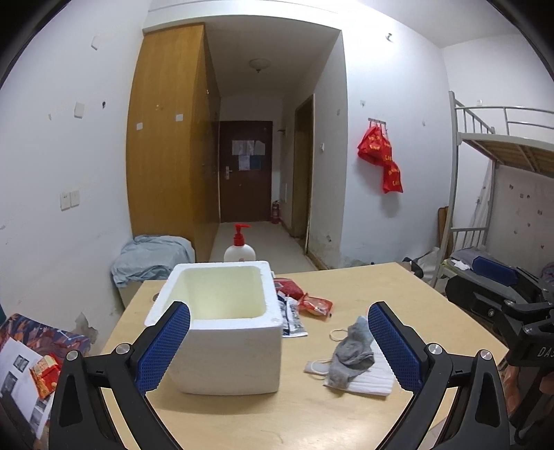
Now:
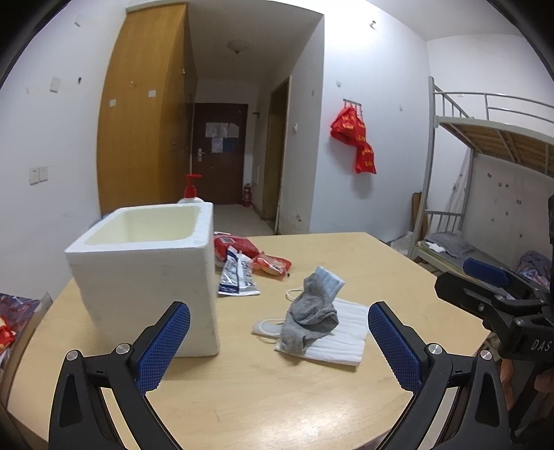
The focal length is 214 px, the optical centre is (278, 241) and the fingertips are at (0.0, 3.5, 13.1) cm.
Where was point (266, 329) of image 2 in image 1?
[316, 368]
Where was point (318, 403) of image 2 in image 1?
[357, 425]
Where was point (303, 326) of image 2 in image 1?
[347, 366]
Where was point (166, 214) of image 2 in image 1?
[227, 275]
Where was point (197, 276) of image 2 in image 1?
[274, 344]
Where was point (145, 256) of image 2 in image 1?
[232, 334]
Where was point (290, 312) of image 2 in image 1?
[336, 354]
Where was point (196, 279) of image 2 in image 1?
[272, 346]
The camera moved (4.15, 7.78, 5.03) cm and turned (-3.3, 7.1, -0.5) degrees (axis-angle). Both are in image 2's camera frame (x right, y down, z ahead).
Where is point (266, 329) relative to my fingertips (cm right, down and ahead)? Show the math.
Match in image 1: (316, 368)
Lens distortion: too large to triangulate
Depth by eye ≈ 29.3 cm
Right of the camera ≈ -1.7 cm
Down from the camera ≈ 12.8 cm
From the fingertips = (right, down, depth) - fingertips = (-1.7, 12.8, 29.3) - (0.0, 3.5, 13.1) = (-1.7, 9.3, 16.2) cm
Would the fingertips close on that exact spot? no
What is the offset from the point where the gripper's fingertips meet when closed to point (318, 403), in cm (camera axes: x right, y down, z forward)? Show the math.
Match in image 1: (357, 425)
Lens distortion: too large to triangulate
Depth by eye ≈ 18.9 cm
Right of the camera ≈ 4.6 cm
Down from the camera ≈ 18.5 cm
From the fingertips = (right, down, depth) - fingertips = (4.6, 18.5, 18.9) - (0.0, 3.5, 13.1) = (4.6, 15.0, 5.8) cm
Would the fingertips close on that exact spot? no
